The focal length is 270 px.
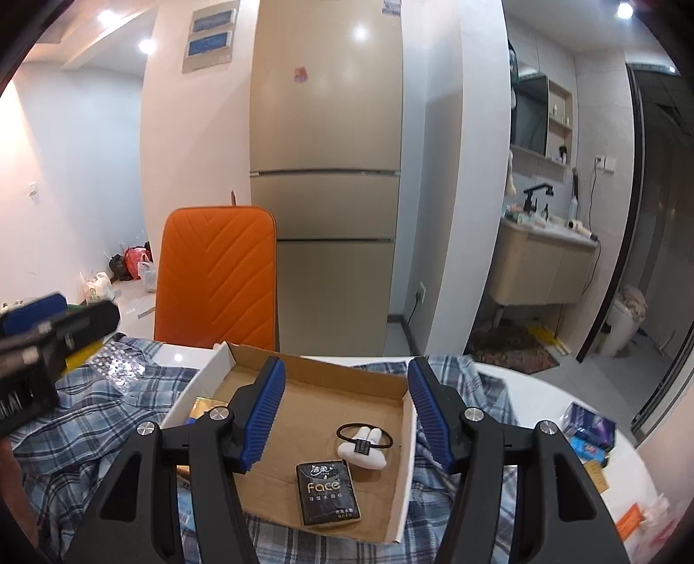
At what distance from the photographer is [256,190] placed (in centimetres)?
82.6

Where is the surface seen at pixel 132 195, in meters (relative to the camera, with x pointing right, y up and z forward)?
(-2.448, 1.110, 2.153)

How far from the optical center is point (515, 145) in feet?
3.671

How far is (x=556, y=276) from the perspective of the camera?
1.105 meters

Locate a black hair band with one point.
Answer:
(365, 443)

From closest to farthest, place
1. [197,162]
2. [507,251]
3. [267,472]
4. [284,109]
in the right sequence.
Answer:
[267,472] → [284,109] → [507,251] → [197,162]

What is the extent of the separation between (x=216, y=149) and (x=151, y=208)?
581 mm

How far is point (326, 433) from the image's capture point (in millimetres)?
256

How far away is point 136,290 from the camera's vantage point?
1938mm

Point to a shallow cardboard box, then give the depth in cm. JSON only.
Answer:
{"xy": [312, 386], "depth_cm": 30.7}

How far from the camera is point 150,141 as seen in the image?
1.066 m

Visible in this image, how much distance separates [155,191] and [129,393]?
1.492 m

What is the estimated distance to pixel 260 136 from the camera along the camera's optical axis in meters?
0.738

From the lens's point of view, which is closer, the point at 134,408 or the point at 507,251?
the point at 134,408

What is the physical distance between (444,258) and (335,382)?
922mm

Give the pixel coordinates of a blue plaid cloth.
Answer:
(87, 417)

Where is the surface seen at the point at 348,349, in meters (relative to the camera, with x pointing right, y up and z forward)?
(0.005, -0.251, 1.161)

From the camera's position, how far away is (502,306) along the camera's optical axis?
160.1 cm

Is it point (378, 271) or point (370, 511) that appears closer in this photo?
point (370, 511)

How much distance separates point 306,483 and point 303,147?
86.9 centimetres
